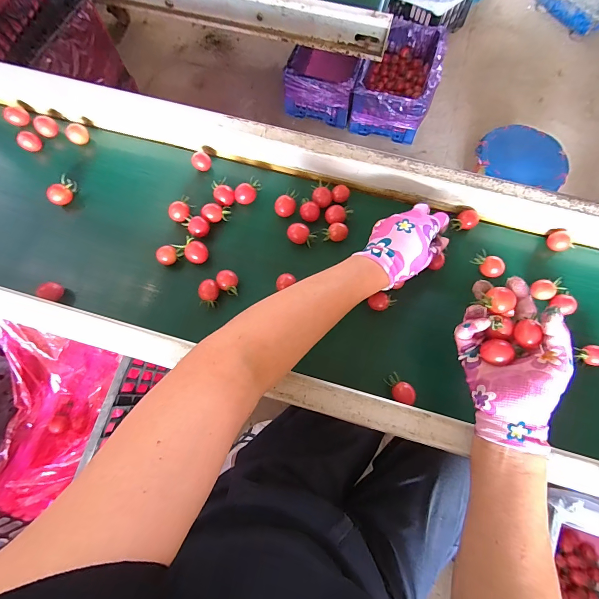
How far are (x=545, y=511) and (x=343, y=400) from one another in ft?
0.663

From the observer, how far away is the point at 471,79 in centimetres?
127.4

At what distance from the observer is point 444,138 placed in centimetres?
117.8

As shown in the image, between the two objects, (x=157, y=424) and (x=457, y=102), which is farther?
(x=457, y=102)

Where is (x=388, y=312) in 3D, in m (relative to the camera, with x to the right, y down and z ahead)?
(0.134, 0.020, 0.483)

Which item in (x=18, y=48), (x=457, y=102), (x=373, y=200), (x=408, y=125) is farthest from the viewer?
(x=457, y=102)

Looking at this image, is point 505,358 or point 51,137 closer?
point 505,358

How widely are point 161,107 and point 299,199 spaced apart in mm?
263

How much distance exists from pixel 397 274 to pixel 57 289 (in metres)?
0.456

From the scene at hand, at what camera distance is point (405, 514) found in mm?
474

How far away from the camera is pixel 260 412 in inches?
34.60

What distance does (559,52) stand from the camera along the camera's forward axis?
4.547ft

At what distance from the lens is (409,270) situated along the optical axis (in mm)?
400

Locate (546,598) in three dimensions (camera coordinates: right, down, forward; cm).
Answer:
(20.4, 24.7, 26.5)

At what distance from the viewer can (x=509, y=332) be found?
1.112 ft

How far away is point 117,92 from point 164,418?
0.549 m

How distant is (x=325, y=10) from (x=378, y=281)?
0.900 meters

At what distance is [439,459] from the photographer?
1.629 feet

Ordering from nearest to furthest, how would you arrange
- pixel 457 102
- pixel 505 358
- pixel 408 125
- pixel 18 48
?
pixel 505 358 → pixel 18 48 → pixel 408 125 → pixel 457 102

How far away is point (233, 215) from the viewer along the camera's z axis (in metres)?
0.487

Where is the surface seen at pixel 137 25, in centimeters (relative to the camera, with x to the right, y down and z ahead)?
(-68.4, -115.9, 135.7)

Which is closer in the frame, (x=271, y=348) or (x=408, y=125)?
(x=271, y=348)

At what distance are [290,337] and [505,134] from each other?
3.465 ft
